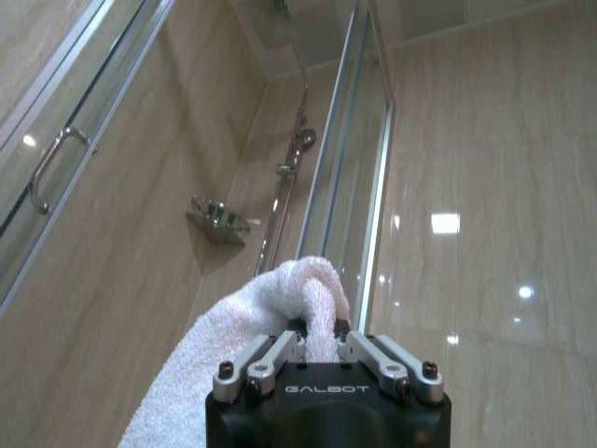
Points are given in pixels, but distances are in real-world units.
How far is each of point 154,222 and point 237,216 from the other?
0.37m

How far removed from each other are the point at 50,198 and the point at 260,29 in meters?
1.10

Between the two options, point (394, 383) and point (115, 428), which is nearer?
point (394, 383)

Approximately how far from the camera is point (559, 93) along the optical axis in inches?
43.50

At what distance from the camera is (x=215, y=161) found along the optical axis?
154.7 cm

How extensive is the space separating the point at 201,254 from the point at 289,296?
1.38 m

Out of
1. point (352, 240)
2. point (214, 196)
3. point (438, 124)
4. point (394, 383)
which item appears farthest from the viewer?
point (214, 196)

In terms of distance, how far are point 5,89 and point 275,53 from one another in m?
1.24

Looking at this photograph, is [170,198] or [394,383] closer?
[394,383]

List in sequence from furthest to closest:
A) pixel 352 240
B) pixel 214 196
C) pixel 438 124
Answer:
pixel 214 196 > pixel 438 124 > pixel 352 240

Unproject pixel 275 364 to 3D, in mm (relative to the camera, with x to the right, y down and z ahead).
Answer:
(-12, 47, 139)

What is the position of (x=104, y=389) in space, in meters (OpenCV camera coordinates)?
(-0.723, 0.441, 1.090)

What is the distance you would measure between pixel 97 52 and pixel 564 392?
1.59m

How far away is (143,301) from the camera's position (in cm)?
122.8

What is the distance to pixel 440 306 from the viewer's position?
0.99 m

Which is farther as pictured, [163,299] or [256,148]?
[256,148]

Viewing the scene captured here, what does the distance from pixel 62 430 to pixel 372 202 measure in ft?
4.02

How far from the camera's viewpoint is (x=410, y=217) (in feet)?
3.80

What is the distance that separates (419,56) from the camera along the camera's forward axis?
147.2cm

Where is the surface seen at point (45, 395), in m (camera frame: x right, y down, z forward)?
(-0.810, 0.395, 0.943)

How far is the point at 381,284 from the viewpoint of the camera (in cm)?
110.3

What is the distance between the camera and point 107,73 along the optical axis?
704 mm

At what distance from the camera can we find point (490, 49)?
1.31 meters
